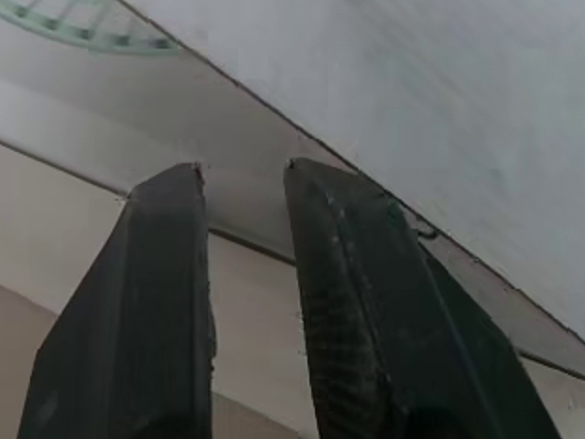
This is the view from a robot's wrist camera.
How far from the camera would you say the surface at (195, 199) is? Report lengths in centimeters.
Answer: The camera is 8.2 centimeters from the surface at (195, 199).
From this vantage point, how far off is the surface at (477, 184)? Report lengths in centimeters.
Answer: Maybe 9.1 centimeters.
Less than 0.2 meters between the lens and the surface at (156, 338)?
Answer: Yes
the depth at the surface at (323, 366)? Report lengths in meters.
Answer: About 0.080 meters.
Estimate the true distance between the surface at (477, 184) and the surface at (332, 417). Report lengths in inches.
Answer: It's about 1.3 inches.
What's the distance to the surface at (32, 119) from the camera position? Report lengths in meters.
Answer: I'd estimate 0.105 meters.
